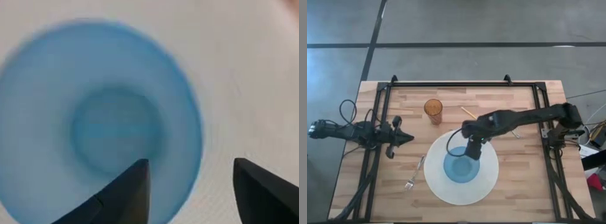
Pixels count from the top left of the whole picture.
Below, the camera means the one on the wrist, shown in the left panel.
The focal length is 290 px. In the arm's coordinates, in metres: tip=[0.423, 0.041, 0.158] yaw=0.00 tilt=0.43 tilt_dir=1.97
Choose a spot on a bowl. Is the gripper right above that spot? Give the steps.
Bowl: pixel (90, 127)
Where the gripper would land: (212, 151)
Error right in the picture ≈ -0.120 m
Error up in the picture ≈ 0.022 m
Picture right, in the arm's axes = (cos(yaw), sin(yaw)) = (cos(0.00), sin(0.00)) = (1.000, 0.000)
Picture up, in the arm's axes = (-sin(yaw), cos(yaw)) = (0.000, 1.000)
Move = error right * picture right + error up * picture up = -0.120 * (1.000, 0.000) + 0.022 * (0.000, 1.000) = (-0.120, 0.022) m
New position = tip + move = (0.423, 0.041) + (-0.120, 0.022) = (0.303, 0.063) m
Length of the move = sqrt((-0.120)^2 + 0.022^2) = 0.122 m
Lined up (within 0.02 m)? 0.122 >= 0.02, so no
